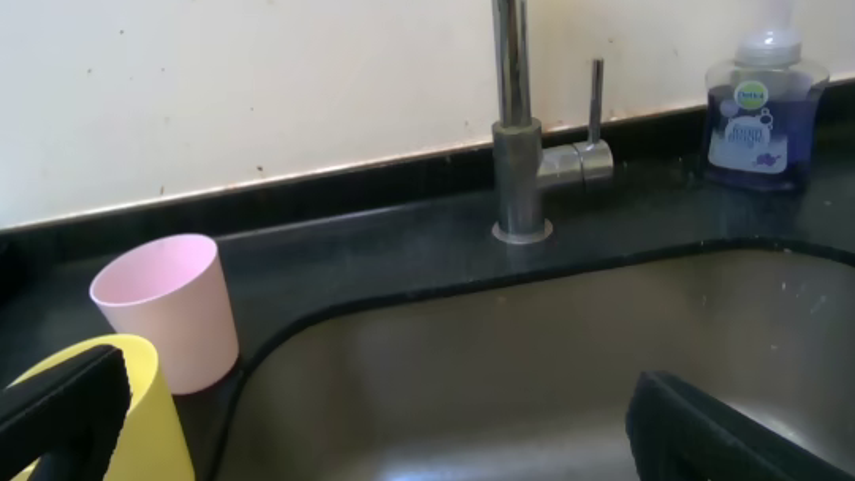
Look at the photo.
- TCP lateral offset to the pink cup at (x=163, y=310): 0.123m to the left
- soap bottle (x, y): (x=765, y=97)
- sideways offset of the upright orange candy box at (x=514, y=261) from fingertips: Not in frame
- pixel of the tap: (x=510, y=90)
